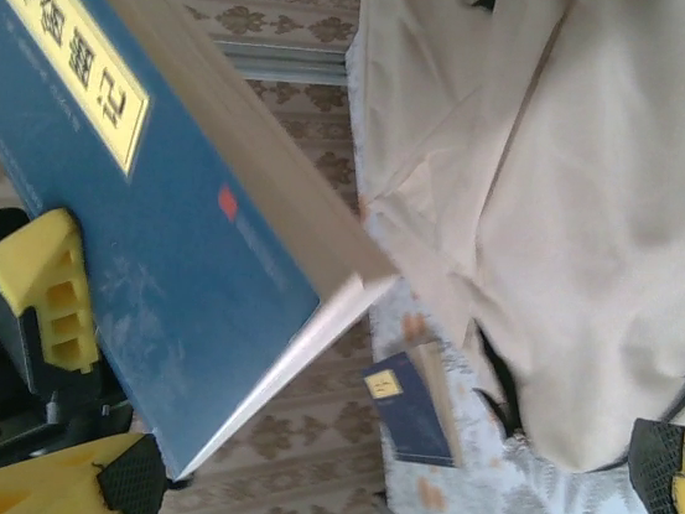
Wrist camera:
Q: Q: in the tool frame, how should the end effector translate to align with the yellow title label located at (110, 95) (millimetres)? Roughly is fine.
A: The move is 86 millimetres left and 58 millimetres up.
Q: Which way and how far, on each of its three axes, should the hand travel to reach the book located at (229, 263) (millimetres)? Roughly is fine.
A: It's 45 millimetres left, 18 millimetres up and 49 millimetres forward.
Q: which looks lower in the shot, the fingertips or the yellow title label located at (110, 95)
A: The fingertips are lower in the shot.
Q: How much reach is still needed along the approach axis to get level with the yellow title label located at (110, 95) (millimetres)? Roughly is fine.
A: Approximately 85 millimetres.
